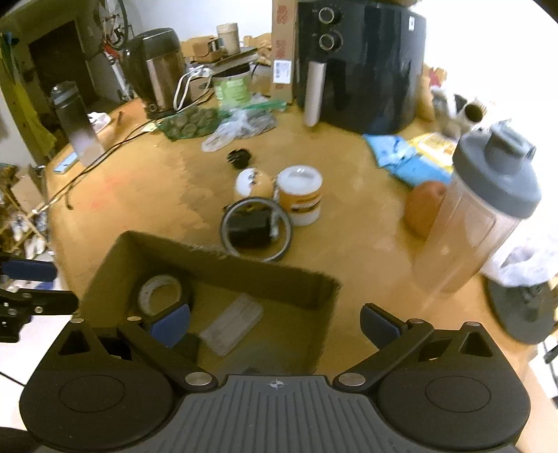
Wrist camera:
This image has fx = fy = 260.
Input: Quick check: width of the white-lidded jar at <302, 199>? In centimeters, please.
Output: 5.9 cm
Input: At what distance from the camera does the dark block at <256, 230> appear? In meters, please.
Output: 0.299 m
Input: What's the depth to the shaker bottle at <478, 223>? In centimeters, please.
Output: 16.9 cm
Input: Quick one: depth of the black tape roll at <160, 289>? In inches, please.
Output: 11.3 in
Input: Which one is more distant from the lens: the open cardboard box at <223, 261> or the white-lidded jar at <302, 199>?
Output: The white-lidded jar
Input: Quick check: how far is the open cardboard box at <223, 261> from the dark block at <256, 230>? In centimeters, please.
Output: 7.1 cm
